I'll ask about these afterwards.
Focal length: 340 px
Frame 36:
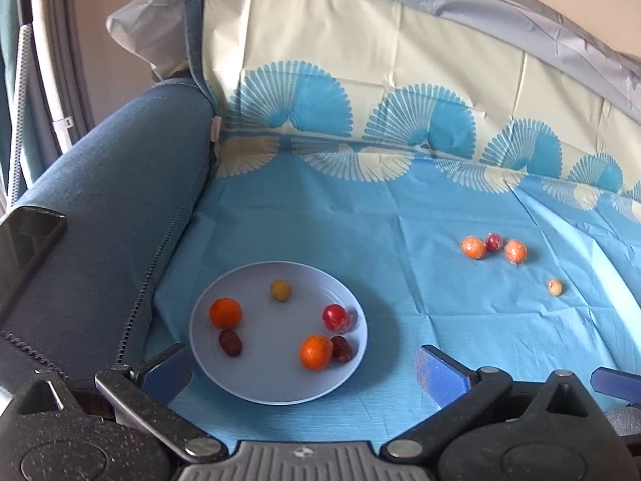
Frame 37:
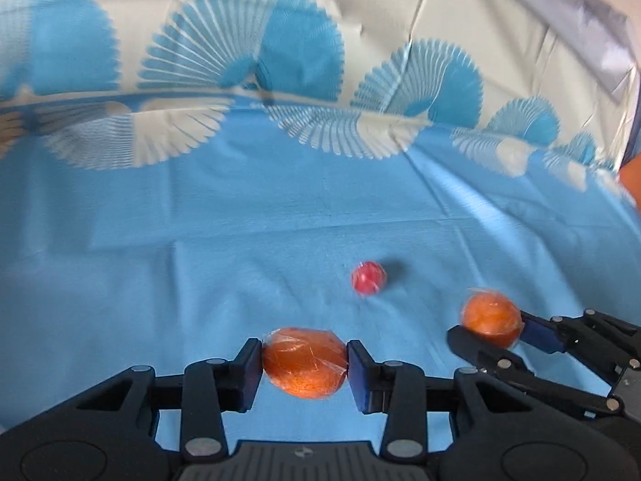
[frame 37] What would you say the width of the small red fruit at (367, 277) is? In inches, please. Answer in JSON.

{"answer_in": 1.2}

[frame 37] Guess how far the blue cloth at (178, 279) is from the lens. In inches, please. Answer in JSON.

{"answer_in": 10.6}

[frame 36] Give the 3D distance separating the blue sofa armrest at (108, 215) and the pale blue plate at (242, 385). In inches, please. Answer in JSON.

{"answer_in": 9.1}

